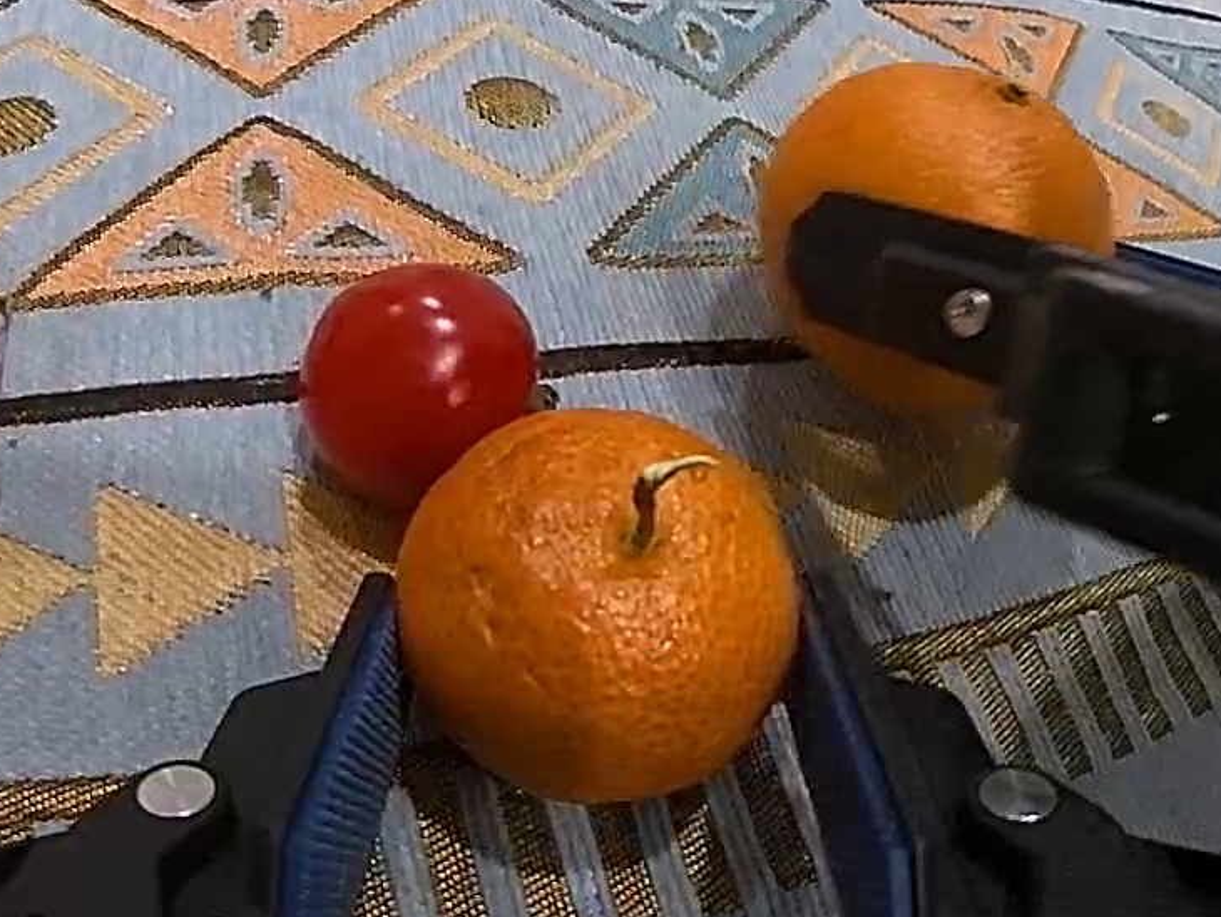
The real-world width of the small orange seen at (594, 583) is close to 4.3 cm.
The real-world distance between the large orange seen at (967, 144) and the small red tomato seen at (418, 363) is approximately 8.0 cm.
